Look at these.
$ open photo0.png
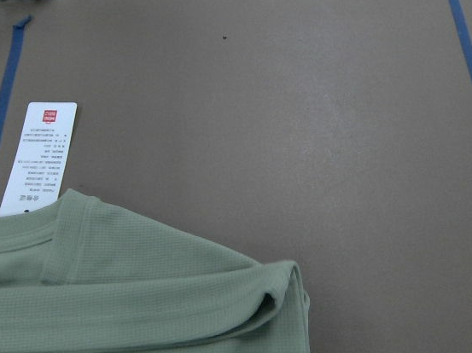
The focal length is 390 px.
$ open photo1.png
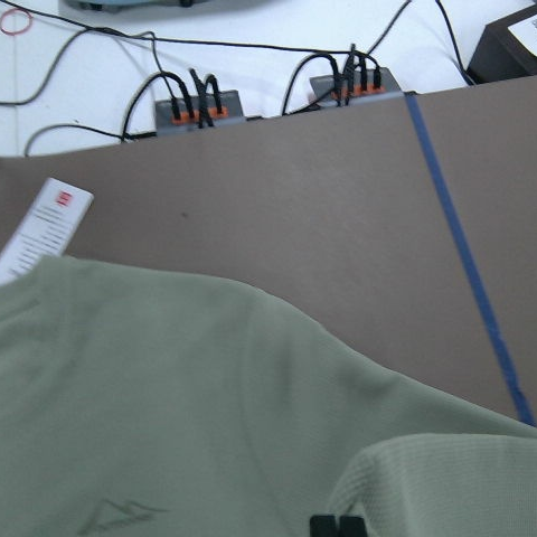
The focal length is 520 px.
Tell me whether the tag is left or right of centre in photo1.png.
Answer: left
